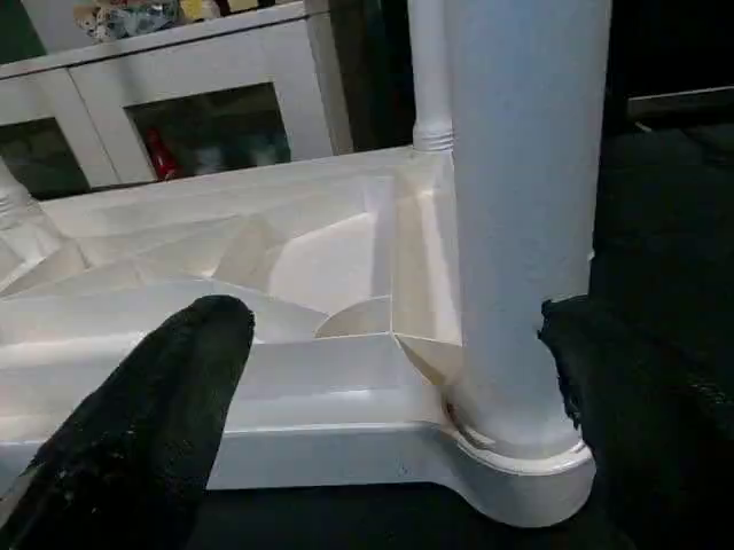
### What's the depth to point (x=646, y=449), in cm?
~7.3 centimetres.

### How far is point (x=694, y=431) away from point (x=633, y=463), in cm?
~1.3 centimetres.

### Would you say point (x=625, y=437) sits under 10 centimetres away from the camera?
Yes.

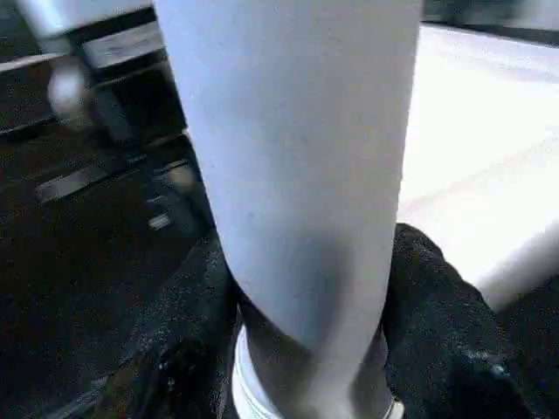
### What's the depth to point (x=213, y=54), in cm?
~4.9 centimetres.

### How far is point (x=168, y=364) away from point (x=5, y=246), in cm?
~31.6 centimetres.

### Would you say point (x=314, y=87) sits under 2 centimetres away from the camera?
No.

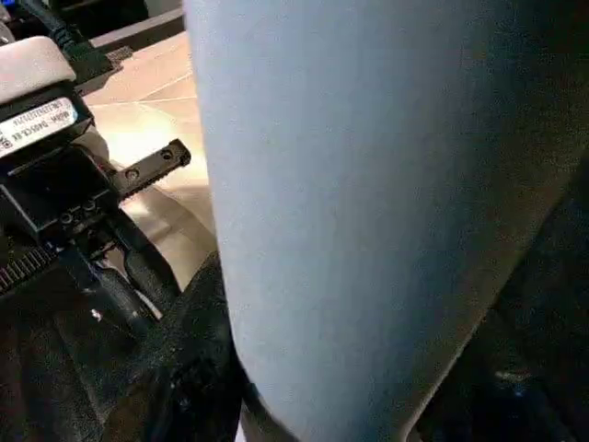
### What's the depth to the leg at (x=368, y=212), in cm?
~4.6 centimetres.

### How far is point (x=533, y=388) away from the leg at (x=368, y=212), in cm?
~4.7 centimetres.

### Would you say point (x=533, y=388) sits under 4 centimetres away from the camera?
No.

